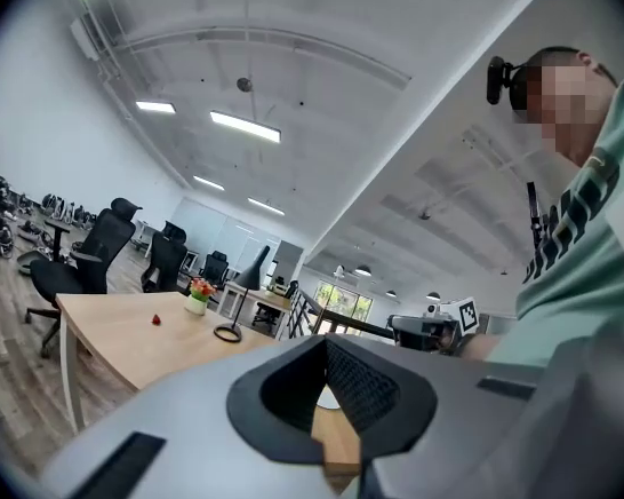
Query: Along the viewing direction, how far away is the surface at column 338, row 102? No need to be exact.
Result: 210 cm
Query: Camera distance of the surface at column 431, row 236? No need to be exact.
Result: 432 cm
Query: What is the distance between the camera and the surface at column 181, row 315? No need to be exact.
Result: 74 cm
Query: Camera-to-surface at column 357, row 229 range? No need to be exact.
Result: 564 cm
Query: I want to know how far the surface at column 319, row 180 is from the camera. No need to be exact.
Result: 430 cm
